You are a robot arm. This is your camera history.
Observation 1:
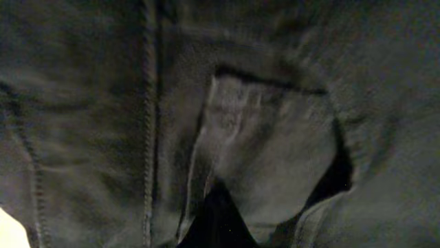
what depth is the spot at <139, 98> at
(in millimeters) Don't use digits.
Eighty millimetres
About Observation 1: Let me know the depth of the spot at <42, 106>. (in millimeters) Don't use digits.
Eighty millimetres
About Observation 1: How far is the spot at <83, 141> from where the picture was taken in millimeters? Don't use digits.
Eighty-seven millimetres
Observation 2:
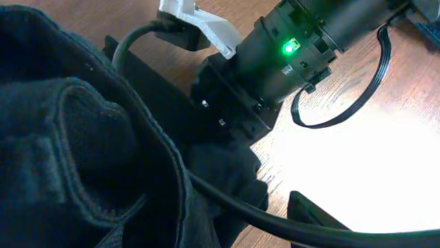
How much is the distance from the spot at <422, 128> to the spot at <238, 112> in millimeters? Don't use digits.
Three hundred twenty-two millimetres
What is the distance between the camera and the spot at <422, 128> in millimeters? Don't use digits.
Three hundred twenty-seven millimetres
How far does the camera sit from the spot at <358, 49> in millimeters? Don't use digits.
Three hundred twenty-three millimetres
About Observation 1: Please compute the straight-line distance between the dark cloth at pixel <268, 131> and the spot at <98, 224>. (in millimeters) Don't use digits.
Ninety-five millimetres
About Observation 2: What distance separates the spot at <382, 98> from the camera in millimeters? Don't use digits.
Three hundred nineteen millimetres
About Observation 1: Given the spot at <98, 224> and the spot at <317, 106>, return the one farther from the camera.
The spot at <98, 224>
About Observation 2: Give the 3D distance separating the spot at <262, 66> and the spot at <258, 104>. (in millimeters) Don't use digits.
Thirty-one millimetres
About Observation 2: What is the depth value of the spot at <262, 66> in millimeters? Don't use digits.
One hundred sixty-two millimetres
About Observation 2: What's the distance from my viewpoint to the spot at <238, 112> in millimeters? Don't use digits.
One hundred eighty millimetres
